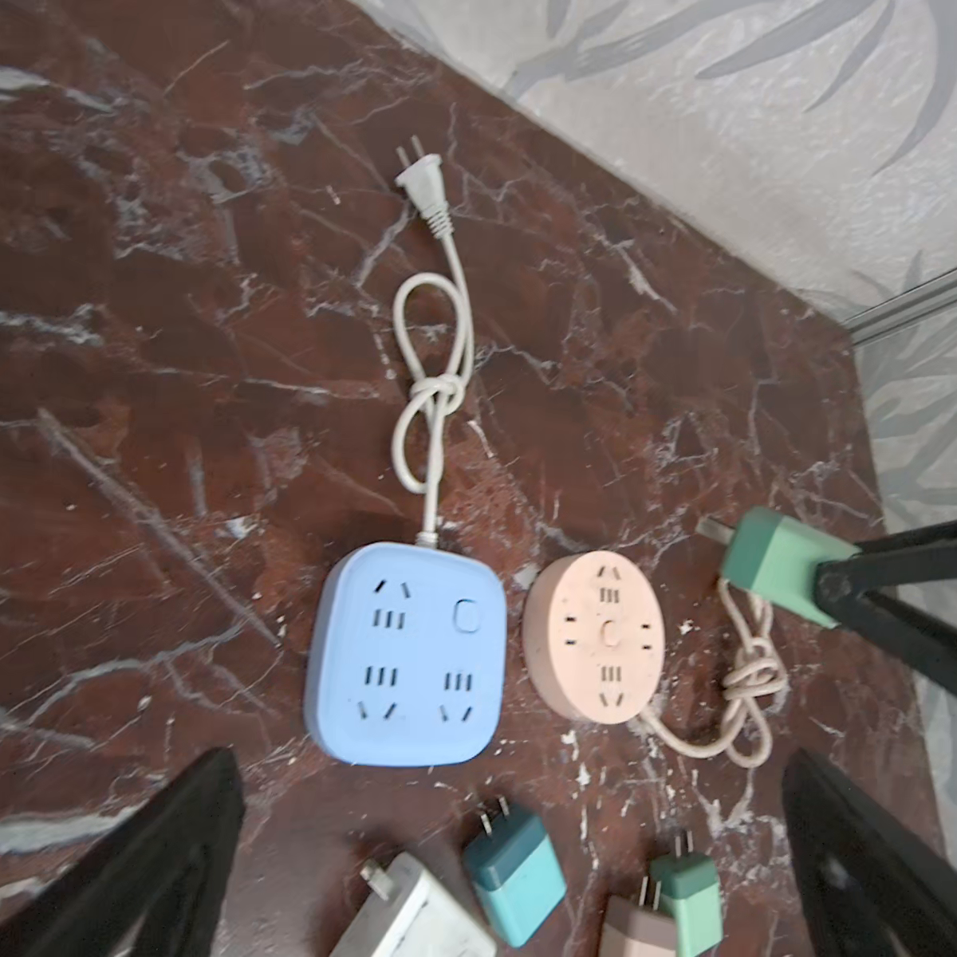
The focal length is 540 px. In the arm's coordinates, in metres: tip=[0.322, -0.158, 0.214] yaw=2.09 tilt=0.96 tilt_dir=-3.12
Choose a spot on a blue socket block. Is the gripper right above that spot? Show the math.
Blue socket block: at (410, 663)
Spot straight below the gripper: (267, 722)
Error right in the picture: about 0.057 m
Error up in the picture: about 0.025 m
Picture right, in the arm's axes = (cos(yaw), sin(yaw)) = (cos(2.09), sin(2.09)) = (-0.496, 0.868)
Picture up, in the arm's axes = (-sin(yaw), cos(yaw)) = (-0.868, -0.496)
Move = error right * picture right + error up * picture up = 0.057 * (-0.496, 0.868) + 0.025 * (-0.868, -0.496) = (-0.050, 0.037) m
Goal = tip + move = (0.322, -0.158) + (-0.050, 0.037) = (0.272, -0.121) m
Distance to move = sqrt((-0.050)^2 + 0.037^2) = 0.062 m
Lined up (within 0.02 m)? 0.062 >= 0.02, so no
